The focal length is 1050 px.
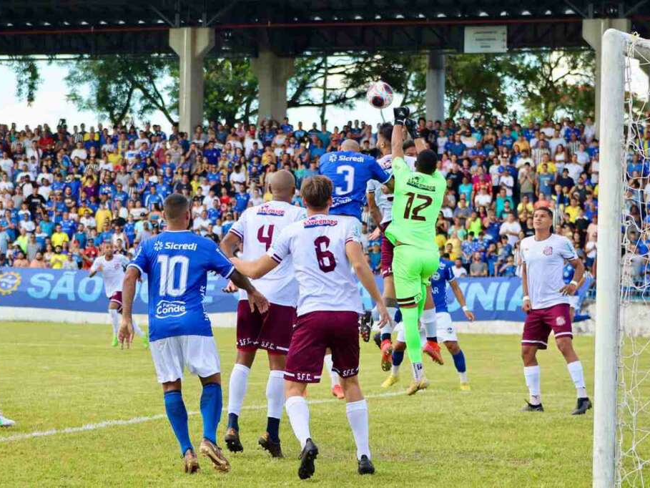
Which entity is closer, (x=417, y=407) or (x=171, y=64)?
(x=417, y=407)

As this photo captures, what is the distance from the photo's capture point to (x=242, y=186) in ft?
105

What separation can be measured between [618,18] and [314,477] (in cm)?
2707

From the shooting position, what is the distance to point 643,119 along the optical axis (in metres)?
8.00

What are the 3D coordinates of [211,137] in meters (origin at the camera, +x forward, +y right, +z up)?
(34.88, -3.76, 3.51)

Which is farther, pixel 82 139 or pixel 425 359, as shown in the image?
pixel 82 139

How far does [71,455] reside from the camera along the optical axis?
8605 millimetres

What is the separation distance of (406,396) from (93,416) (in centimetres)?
390

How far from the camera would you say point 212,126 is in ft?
119

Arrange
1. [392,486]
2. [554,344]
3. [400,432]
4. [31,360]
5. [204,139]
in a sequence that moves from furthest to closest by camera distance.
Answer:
[204,139]
[554,344]
[31,360]
[400,432]
[392,486]

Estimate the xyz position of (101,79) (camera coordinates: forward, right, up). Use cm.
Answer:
(6137, -1298, 959)

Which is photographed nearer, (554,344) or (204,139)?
(554,344)

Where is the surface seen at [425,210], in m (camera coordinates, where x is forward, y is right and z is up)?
(11.50, 1.10, 0.37)

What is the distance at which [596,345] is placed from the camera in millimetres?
6750

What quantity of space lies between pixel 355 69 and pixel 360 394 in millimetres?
50090

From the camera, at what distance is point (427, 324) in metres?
13.4

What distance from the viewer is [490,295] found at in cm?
2593

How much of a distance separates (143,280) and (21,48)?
61.2 ft

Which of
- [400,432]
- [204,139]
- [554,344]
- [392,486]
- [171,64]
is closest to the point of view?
[392,486]

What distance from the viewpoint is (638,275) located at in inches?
489

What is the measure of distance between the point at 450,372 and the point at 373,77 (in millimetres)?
41439

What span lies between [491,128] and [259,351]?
43.0ft

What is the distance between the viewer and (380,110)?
1301 centimetres
